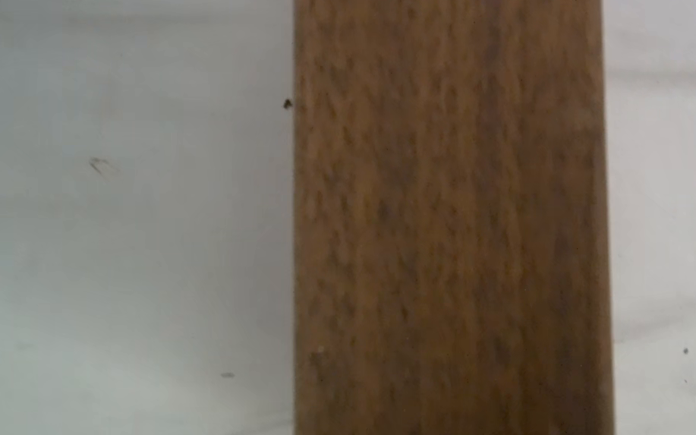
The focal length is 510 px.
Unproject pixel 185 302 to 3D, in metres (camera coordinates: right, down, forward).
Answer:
(-0.039, 0.020, 0.142)

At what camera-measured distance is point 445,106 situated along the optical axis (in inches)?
2.79

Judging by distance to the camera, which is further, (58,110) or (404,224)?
(58,110)

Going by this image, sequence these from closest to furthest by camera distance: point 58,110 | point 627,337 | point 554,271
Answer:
point 554,271, point 58,110, point 627,337

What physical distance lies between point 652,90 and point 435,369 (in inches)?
6.24

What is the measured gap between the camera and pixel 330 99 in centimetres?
7.3

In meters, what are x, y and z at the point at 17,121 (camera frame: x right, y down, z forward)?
(-0.074, -0.021, 0.137)

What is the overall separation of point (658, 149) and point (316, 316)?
0.527 feet

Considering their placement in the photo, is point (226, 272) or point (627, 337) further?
point (627, 337)

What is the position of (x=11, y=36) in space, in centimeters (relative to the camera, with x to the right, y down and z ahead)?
(-7.6, -4.0, 13.8)

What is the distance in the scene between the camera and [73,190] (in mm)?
138

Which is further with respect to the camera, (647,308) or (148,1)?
(647,308)

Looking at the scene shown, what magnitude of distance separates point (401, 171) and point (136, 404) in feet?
0.333

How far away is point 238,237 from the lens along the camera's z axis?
0.475ft

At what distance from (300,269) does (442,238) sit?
0.020m

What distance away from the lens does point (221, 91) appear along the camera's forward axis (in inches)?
5.72

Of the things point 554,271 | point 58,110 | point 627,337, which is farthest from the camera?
point 627,337

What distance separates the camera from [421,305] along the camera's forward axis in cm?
7.0

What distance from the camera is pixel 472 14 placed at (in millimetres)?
71

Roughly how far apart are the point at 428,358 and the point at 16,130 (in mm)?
115

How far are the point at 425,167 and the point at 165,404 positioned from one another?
102mm

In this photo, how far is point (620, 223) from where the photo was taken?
0.168 metres

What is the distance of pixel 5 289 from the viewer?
13.5cm
